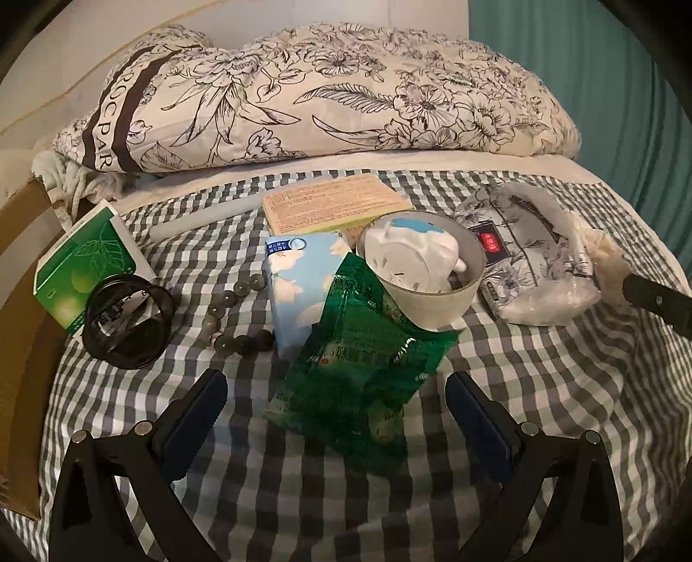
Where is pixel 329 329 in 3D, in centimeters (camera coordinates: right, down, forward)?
(-0.3, 1.4, 11.4)

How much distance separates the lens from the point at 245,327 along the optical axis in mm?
159

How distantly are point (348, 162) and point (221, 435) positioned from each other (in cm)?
33.2

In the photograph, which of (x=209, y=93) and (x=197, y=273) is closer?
(x=197, y=273)

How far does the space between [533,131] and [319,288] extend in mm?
523

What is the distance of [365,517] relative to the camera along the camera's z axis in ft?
0.27

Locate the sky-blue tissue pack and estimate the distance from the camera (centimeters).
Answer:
(299, 280), 13.8 centimeters

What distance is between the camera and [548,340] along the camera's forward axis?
0.13 metres

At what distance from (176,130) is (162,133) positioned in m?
0.02

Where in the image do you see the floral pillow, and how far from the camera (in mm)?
(324, 94), 280 mm

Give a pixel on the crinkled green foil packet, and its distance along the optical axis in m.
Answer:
[359, 368], 0.103 m

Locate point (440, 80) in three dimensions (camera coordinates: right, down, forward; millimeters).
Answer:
(169, -351, 302)

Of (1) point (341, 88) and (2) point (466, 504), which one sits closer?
(2) point (466, 504)

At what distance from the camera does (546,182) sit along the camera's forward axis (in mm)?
254

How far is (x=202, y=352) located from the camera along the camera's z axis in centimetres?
14.6

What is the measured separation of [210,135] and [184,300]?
0.834 feet

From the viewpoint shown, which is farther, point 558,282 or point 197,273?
point 197,273

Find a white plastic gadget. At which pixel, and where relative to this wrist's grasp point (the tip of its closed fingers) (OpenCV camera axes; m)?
[411,255], offset (0.039, -0.055, -0.001)

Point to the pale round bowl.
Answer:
(432, 303)

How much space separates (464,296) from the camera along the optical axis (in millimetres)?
135

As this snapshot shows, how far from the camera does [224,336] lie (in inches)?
5.85

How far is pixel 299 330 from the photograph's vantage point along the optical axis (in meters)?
0.12
